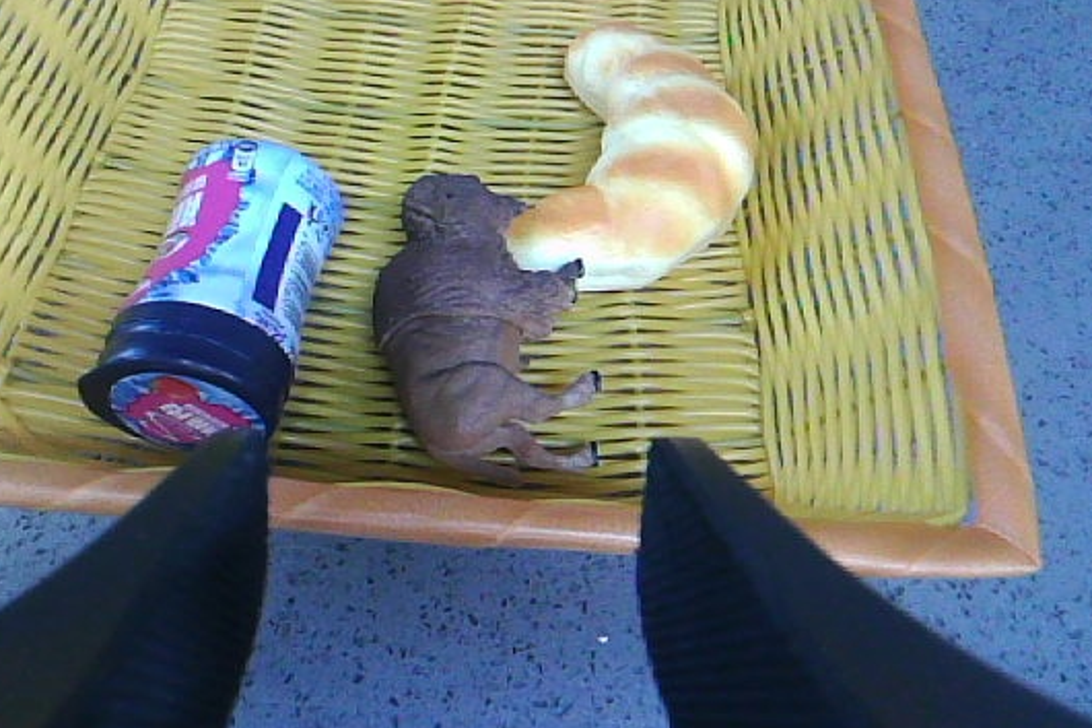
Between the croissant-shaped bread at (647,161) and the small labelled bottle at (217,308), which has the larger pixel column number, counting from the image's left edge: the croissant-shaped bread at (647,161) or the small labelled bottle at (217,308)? The croissant-shaped bread
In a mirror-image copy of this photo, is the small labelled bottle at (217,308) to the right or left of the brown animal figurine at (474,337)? Right
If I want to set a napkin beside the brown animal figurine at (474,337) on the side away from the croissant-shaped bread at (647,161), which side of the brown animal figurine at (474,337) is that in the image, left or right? Left
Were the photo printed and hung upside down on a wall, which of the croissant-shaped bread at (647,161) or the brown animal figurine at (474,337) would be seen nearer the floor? The croissant-shaped bread
